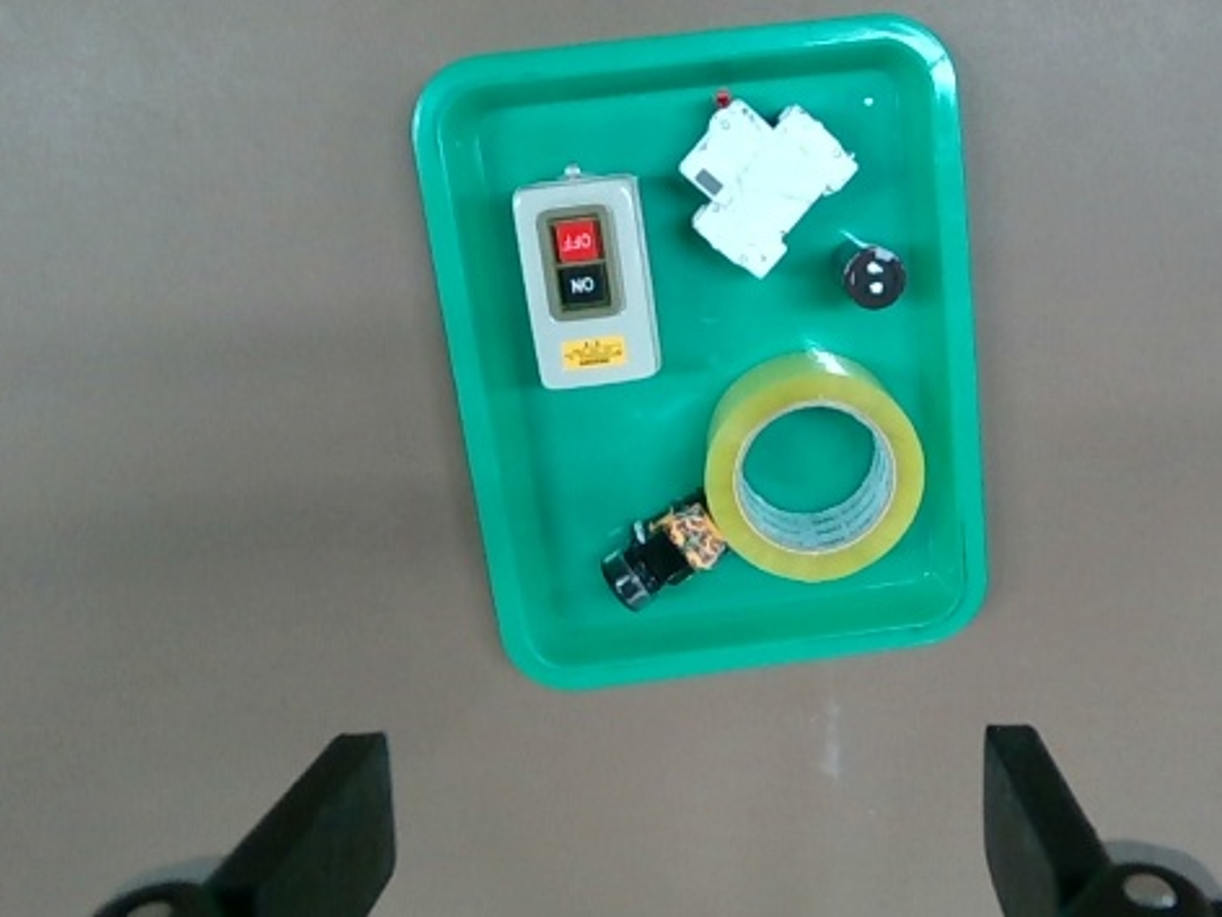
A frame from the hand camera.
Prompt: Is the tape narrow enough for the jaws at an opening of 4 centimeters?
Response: No

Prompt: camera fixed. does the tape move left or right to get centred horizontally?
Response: Left

